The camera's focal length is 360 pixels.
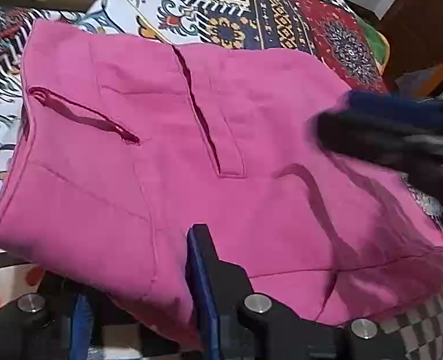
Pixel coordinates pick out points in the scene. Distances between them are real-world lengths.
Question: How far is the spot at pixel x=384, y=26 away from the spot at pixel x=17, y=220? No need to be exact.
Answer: 101 inches

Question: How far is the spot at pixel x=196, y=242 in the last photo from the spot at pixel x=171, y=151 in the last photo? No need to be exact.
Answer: 2 inches

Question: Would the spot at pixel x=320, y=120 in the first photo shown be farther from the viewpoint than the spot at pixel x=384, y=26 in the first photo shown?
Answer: No

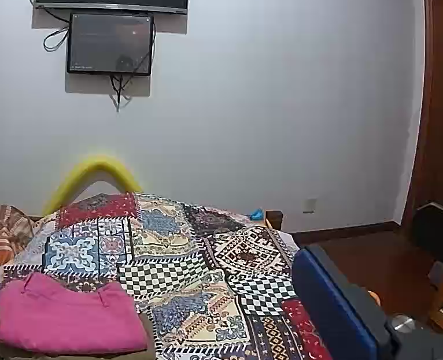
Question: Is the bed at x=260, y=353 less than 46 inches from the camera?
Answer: Yes

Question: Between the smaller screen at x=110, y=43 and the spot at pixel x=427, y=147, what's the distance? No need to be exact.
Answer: 83 inches

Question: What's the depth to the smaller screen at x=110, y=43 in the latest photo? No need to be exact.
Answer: 58 inches

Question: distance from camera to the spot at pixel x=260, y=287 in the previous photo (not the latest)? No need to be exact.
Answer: 5 inches

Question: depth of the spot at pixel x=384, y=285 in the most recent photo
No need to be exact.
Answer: 70 inches

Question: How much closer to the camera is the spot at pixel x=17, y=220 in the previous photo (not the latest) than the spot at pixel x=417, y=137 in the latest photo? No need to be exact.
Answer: 86 inches

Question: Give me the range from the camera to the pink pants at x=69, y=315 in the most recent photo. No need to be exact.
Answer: 20 inches

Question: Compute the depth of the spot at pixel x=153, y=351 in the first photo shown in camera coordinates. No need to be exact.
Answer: 5 inches

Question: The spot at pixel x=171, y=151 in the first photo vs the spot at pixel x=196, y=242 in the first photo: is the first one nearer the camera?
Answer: No

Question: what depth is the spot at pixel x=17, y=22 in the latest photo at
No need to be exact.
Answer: 53 inches

